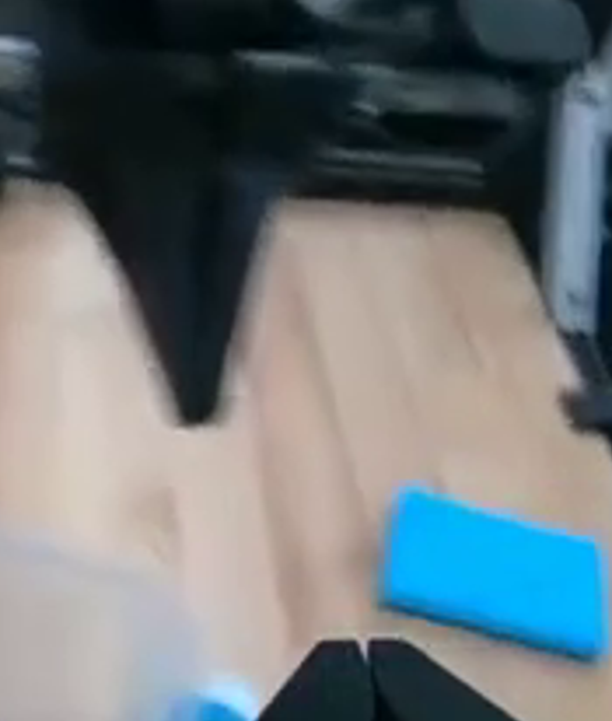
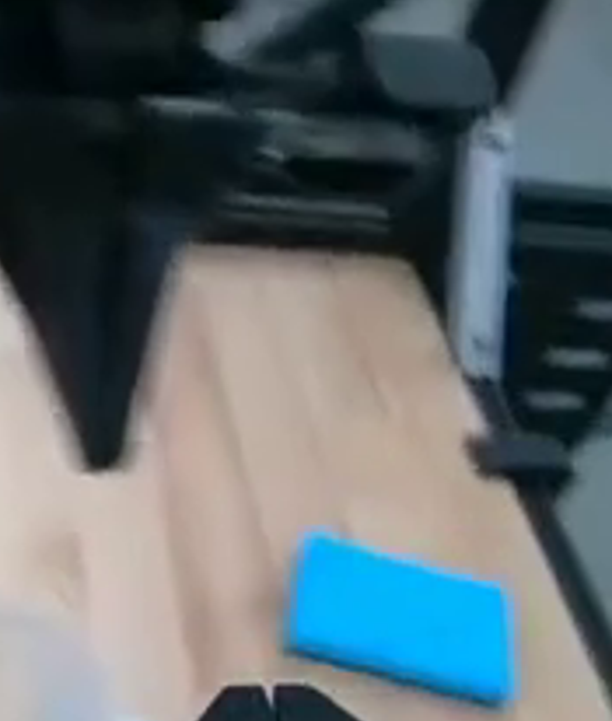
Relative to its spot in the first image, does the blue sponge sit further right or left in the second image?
Left.
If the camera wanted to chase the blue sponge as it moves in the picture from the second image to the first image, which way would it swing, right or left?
Right.
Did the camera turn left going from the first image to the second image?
No.
